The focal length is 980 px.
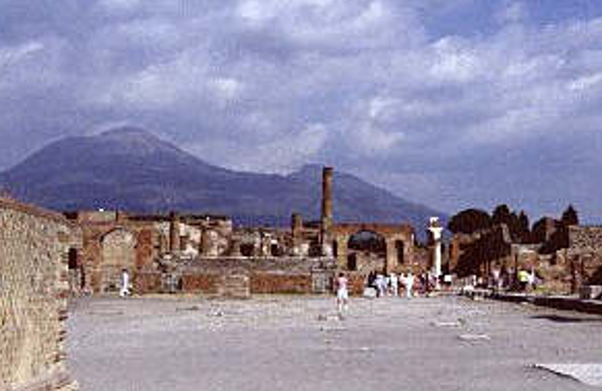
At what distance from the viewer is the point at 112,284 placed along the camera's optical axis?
2426 inches

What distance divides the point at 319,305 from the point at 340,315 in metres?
8.72

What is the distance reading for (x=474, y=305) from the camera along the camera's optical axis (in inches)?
1594

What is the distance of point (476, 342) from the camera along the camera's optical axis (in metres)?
19.1

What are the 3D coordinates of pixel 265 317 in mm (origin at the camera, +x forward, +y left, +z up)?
(29598, 1053, -3679)

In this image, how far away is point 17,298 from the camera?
8014mm

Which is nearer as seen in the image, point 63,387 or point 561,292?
point 63,387

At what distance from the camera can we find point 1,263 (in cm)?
752

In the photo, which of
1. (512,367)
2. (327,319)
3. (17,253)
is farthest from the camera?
(327,319)

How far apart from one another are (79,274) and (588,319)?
3823cm

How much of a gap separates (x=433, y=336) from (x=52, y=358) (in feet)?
42.6

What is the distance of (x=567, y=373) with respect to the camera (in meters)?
12.8

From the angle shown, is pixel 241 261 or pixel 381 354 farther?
pixel 241 261

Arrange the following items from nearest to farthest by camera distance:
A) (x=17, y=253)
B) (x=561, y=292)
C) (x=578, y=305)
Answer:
(x=17, y=253) < (x=578, y=305) < (x=561, y=292)

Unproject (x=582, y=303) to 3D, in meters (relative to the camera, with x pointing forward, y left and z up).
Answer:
(33.92, -9.81, -3.75)

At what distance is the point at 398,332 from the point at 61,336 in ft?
45.7

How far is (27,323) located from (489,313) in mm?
26006

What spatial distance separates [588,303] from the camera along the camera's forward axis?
33.3 m

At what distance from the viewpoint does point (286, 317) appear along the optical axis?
97.6 feet

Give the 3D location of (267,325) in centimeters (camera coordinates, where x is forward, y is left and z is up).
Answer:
(2525, 85, -335)

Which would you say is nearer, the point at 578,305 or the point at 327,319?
the point at 327,319

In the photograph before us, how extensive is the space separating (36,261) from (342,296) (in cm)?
2981

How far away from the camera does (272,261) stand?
58.6m
